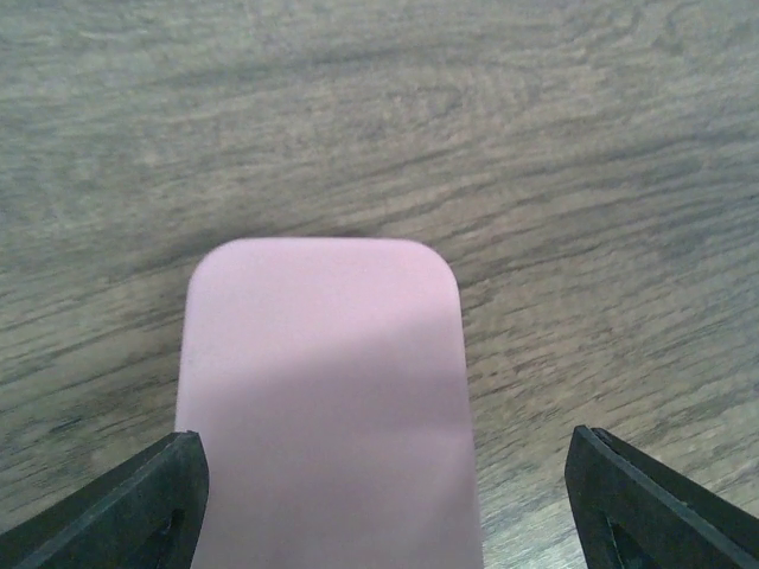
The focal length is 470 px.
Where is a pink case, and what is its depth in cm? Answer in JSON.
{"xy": [325, 396], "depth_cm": 10.8}
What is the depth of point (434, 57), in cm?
18.2
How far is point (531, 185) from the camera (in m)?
0.17
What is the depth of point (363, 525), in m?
0.10
